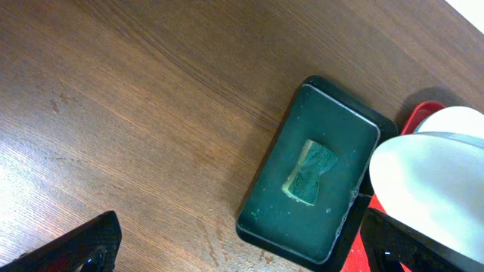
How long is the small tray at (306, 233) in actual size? Roughly 28.5 cm.
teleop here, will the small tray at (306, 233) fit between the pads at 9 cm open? Nope.
